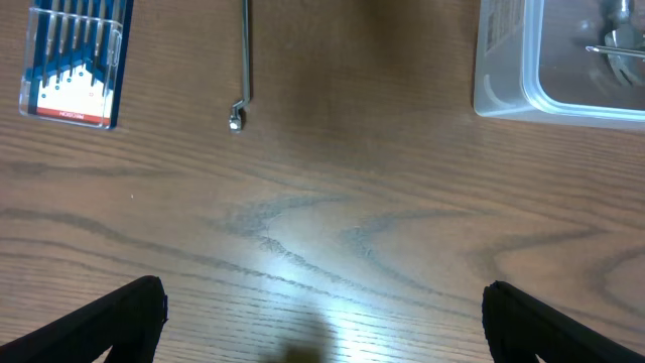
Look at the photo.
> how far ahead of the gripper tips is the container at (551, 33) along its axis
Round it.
about 22 centimetres
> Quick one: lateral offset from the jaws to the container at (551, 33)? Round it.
right: 19 centimetres
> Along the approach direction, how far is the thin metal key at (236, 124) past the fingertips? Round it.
about 19 centimetres
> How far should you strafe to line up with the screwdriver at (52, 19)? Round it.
left: 22 centimetres
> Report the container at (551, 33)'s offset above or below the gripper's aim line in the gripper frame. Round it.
up: 6 centimetres
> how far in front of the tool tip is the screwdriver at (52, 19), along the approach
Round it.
about 23 centimetres
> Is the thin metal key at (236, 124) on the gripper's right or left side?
left
